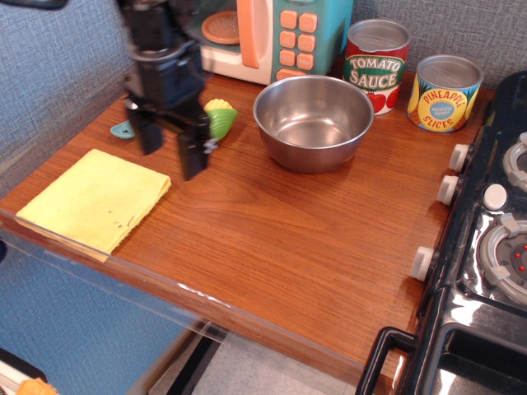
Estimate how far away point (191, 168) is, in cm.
42.2
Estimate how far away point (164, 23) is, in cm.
35.8
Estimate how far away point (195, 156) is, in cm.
42.9
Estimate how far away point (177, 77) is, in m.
0.394
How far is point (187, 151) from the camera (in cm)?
40.6
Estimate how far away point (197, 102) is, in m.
0.405
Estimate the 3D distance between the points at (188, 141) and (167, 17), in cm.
9.4
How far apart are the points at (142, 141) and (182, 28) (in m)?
0.120
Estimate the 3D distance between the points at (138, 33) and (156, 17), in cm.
2.0
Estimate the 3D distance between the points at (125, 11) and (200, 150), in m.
0.127
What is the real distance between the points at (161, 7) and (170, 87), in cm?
6.3
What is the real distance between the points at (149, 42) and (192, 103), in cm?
5.9
